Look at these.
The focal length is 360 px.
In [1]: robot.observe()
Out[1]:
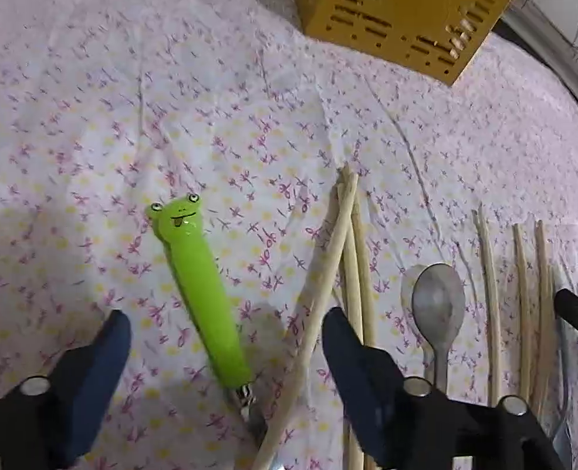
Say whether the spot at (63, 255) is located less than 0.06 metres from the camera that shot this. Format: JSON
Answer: {"value": false}
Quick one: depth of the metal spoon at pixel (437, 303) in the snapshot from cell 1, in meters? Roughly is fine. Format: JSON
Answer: {"value_m": 0.17}
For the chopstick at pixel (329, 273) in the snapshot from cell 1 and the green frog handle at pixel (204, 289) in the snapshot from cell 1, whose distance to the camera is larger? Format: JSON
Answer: {"value": "chopstick"}
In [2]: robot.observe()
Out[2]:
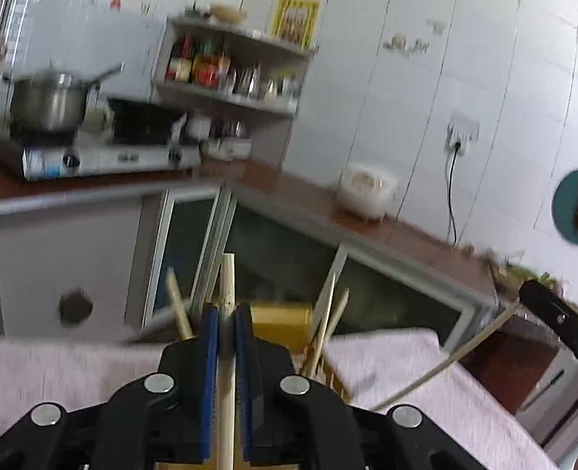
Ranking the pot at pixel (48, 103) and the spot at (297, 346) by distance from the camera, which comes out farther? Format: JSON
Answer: {"value": "pot at pixel (48, 103)"}
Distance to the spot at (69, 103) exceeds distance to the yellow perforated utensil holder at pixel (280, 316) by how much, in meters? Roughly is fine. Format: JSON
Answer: {"value_m": 0.52}
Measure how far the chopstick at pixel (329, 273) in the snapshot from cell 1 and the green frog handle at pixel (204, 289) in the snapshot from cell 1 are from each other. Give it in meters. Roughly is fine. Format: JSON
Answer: {"value_m": 0.06}
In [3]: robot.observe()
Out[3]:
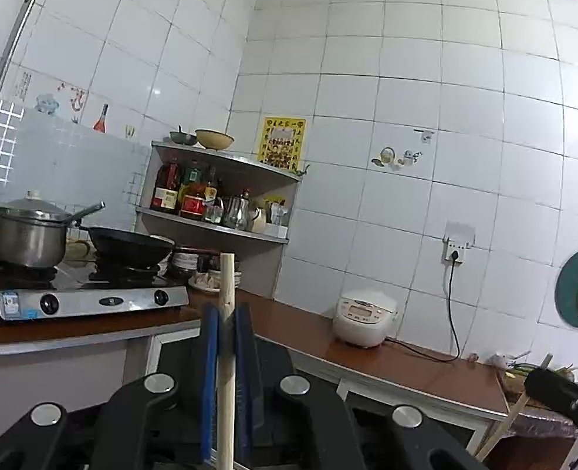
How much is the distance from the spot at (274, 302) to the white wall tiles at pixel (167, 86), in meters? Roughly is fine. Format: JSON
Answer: {"value_m": 1.20}
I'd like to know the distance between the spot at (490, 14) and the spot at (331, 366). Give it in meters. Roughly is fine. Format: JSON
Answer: {"value_m": 1.89}
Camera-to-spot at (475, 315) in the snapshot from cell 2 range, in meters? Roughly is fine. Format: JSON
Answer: {"value_m": 1.06}
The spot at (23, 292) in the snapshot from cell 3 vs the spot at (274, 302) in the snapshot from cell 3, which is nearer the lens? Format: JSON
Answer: {"value": "spot at (23, 292) in the snapshot from cell 3"}
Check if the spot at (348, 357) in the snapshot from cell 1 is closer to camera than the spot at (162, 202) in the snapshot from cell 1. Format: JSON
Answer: {"value": true}
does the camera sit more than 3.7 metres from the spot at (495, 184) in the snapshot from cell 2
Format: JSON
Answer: {"value": false}
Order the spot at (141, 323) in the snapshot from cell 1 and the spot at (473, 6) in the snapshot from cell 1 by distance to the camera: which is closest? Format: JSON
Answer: {"value": "spot at (141, 323) in the snapshot from cell 1"}
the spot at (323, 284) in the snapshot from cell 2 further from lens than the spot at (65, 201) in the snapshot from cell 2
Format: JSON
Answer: {"value": true}
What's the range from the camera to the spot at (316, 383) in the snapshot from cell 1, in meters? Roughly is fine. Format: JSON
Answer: {"value_m": 0.14}
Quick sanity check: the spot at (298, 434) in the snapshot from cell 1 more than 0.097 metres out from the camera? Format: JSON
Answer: {"value": true}
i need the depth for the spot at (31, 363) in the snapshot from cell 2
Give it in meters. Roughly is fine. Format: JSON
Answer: {"value_m": 0.32}
